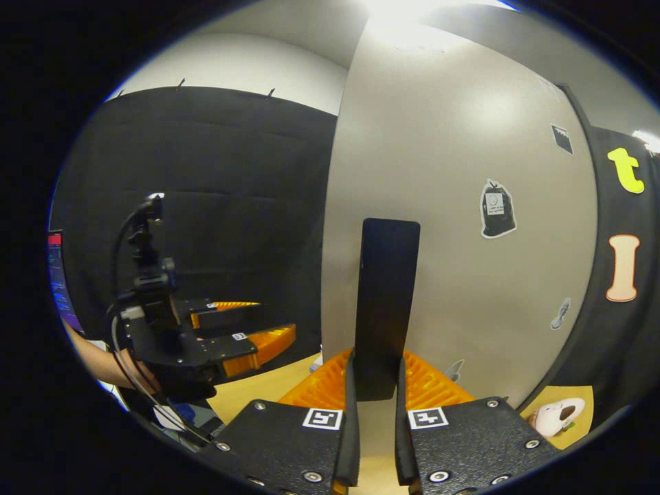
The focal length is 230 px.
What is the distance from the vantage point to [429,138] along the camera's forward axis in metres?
0.132

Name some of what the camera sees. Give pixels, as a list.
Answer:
- lit screen (60, 282)

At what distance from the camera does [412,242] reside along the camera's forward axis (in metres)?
0.114

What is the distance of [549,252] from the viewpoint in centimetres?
9.4

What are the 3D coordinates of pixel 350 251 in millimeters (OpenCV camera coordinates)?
(13, 3, 144)

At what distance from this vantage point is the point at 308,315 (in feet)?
2.515

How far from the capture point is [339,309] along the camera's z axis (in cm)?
14.8

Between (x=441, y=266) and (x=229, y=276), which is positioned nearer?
(x=441, y=266)

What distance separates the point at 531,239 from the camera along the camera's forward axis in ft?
0.335

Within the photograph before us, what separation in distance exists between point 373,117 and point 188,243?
0.612 meters

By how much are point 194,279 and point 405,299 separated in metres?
0.645

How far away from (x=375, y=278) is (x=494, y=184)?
0.366ft

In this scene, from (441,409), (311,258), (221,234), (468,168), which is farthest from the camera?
(311,258)

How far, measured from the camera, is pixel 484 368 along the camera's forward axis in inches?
4.46

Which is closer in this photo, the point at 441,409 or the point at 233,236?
the point at 441,409

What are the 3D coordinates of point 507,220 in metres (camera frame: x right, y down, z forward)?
(0.117, -0.022, 0.111)

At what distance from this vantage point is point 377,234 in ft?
0.384
